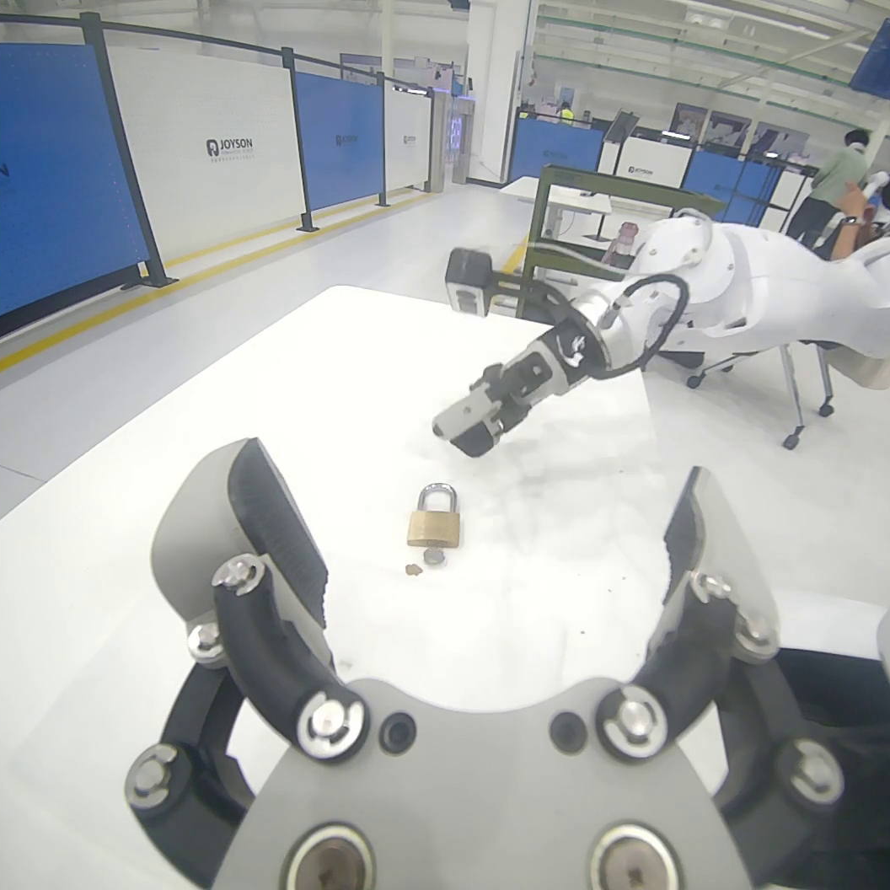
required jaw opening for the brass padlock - 42 millimeters.
